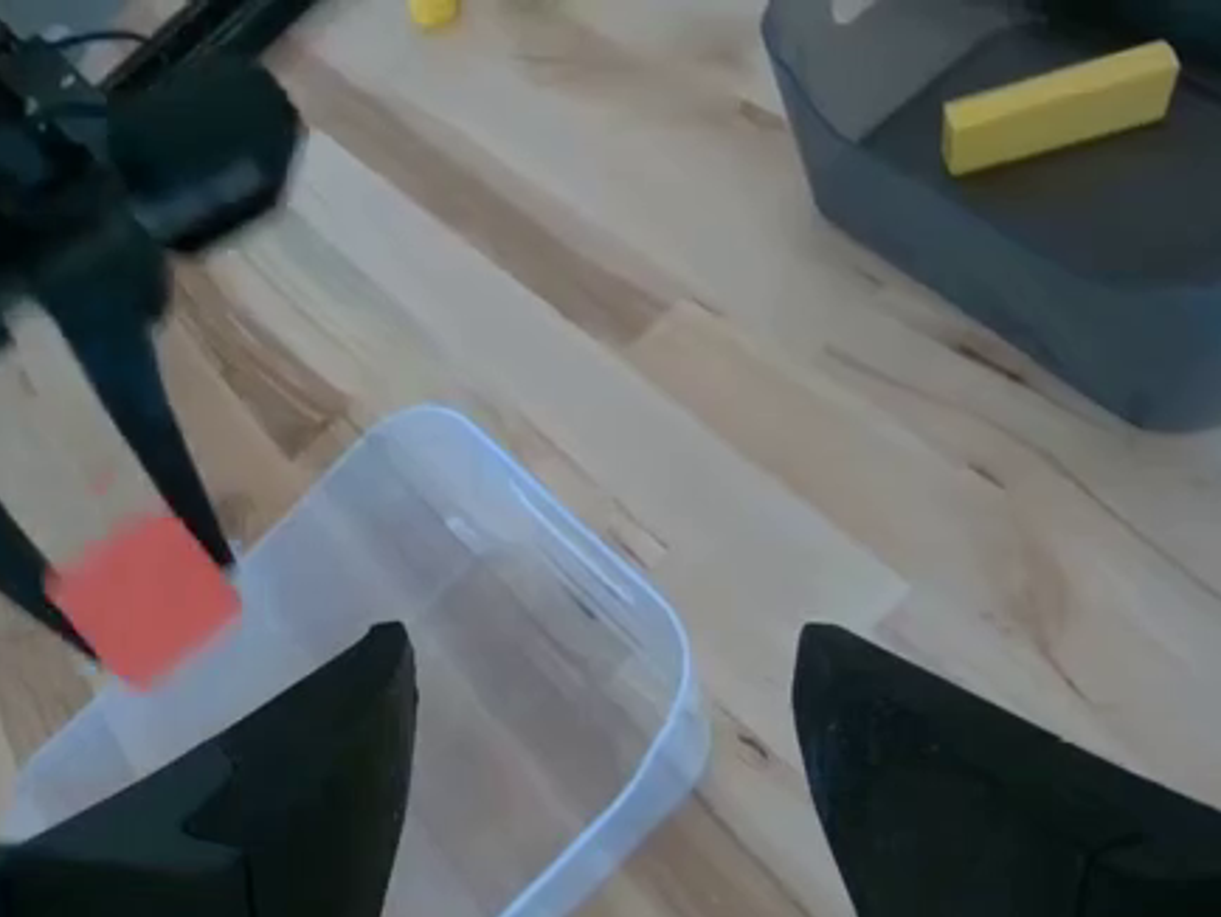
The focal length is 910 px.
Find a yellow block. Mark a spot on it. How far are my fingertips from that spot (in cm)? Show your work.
Where the fingertips would meet: at (612, 669), depth ≈ 10.9 cm
Yellow block: at (1104, 97), depth ≈ 31.8 cm
Forward = object depth − fingertip depth = 31.8 − 10.9 = 20.9 cm
Right of the fingertips ≈ 19.4 cm
Down from the fingertips ≈ -16.6 cm
Straight-line distance = √(forward² + right² + down²) = √(20.9² + 19.4² + (-16.6)²) = 33.0 cm
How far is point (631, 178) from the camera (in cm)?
41.8
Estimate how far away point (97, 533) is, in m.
0.445
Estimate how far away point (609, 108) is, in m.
0.444
